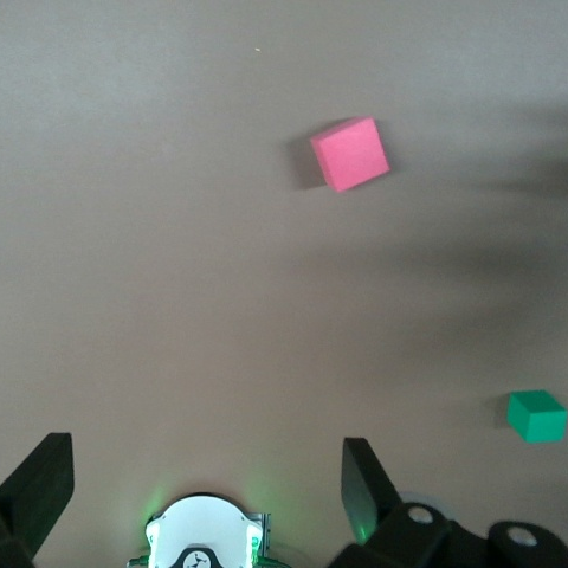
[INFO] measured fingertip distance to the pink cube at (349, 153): 39.8 cm
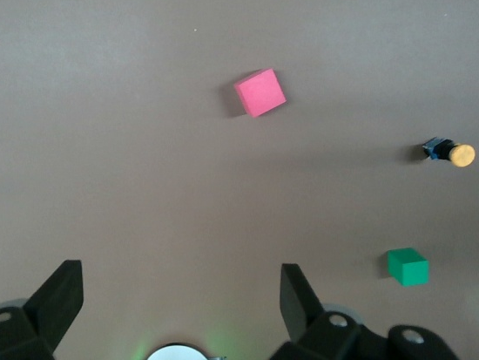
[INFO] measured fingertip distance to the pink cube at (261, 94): 42.2 cm
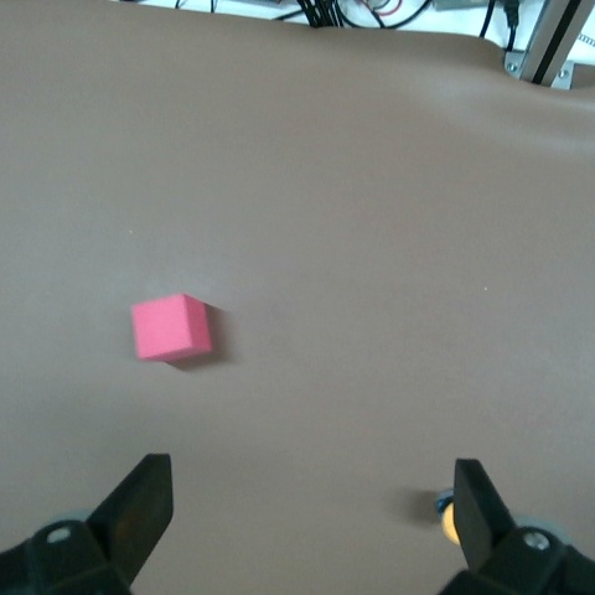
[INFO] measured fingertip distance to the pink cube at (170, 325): 38.2 cm
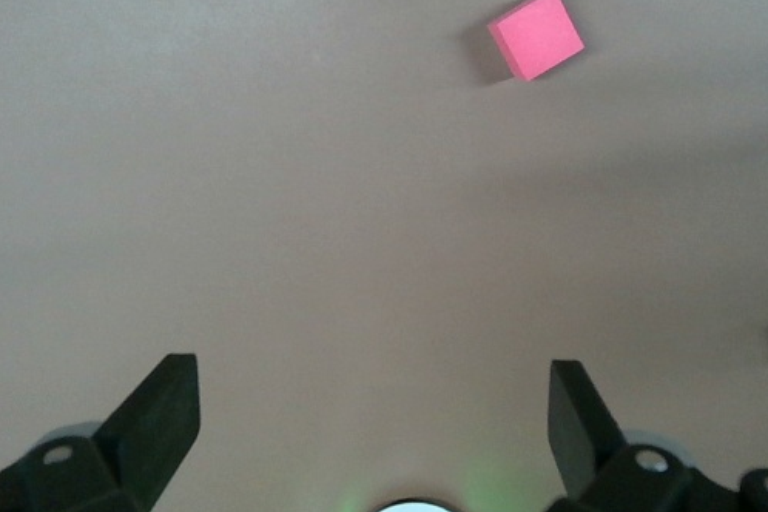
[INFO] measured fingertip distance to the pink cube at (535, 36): 42.3 cm
